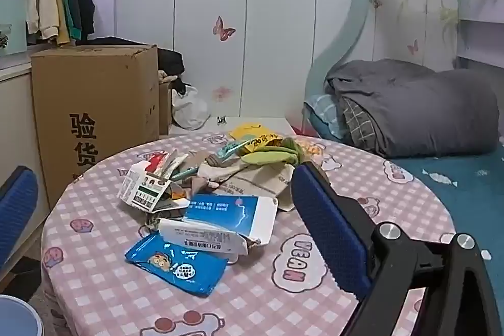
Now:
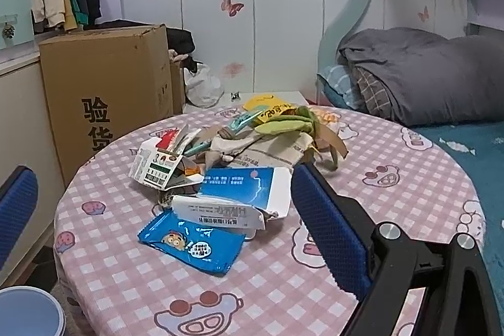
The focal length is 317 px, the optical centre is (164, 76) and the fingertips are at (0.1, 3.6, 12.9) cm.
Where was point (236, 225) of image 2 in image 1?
[220, 249]
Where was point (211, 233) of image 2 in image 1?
[196, 256]
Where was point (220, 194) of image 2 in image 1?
[205, 219]
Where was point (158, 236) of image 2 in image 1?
[144, 256]
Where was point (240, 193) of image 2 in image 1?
[225, 219]
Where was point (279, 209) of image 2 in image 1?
[261, 236]
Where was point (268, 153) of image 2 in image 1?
[253, 182]
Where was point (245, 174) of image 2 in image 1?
[230, 201]
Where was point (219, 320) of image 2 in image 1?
out of view
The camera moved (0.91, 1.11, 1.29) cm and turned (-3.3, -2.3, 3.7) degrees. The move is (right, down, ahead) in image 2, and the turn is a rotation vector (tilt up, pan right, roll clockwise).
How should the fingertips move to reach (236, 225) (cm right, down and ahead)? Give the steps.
Same point in image 1: (220, 249)
Lens distortion: too large to triangulate
Estimated depth: about 27.9 cm
Right of the camera: about 7.1 cm
Down from the camera: about 14.6 cm
Offset = (right, down, depth) - fingertips = (7.1, 14.6, 27.9) - (0.1, 3.6, 12.9) = (7.0, 11.0, 15.0) cm
Between the fingers? no
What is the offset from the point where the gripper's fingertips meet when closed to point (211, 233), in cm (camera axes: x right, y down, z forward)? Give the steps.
Same point in image 1: (196, 256)
Lens distortion: too large to triangulate
Estimated depth: about 28.5 cm
Right of the camera: about 4.7 cm
Down from the camera: about 15.7 cm
Offset = (right, down, depth) - fingertips = (4.7, 15.7, 28.5) - (0.1, 3.6, 12.9) = (4.6, 12.1, 15.6) cm
Between the fingers? no
